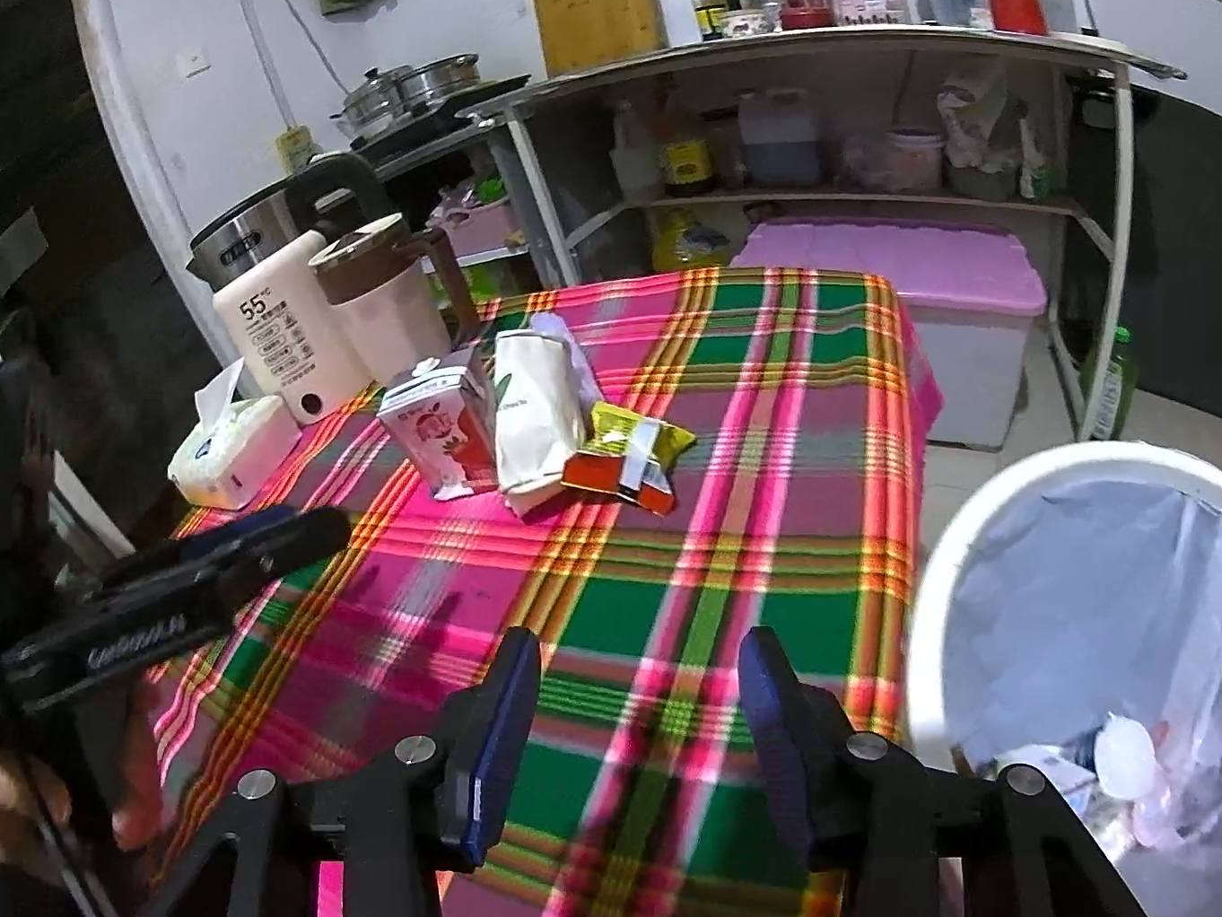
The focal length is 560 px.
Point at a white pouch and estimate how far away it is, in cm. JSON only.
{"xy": [541, 418], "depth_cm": 25.2}
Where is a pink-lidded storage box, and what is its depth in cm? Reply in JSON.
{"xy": [970, 289], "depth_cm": 66.0}
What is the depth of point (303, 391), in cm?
42.8
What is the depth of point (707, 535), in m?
0.233
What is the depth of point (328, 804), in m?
0.067
